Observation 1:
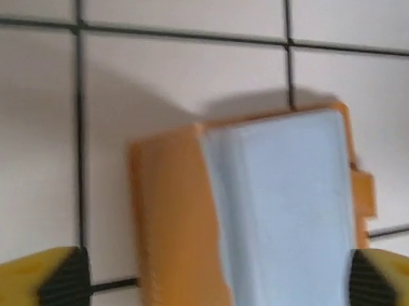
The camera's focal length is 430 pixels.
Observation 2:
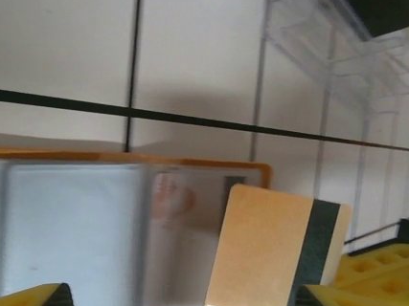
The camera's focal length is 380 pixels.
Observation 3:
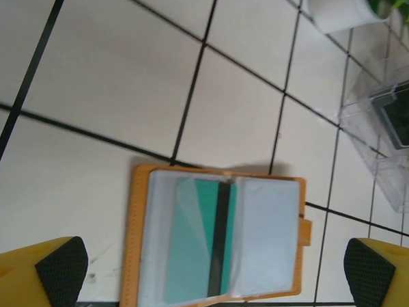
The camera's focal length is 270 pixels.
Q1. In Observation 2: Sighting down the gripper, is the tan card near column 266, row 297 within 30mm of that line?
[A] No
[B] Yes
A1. [A] No

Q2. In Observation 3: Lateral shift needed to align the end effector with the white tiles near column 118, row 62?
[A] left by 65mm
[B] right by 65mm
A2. [A] left by 65mm

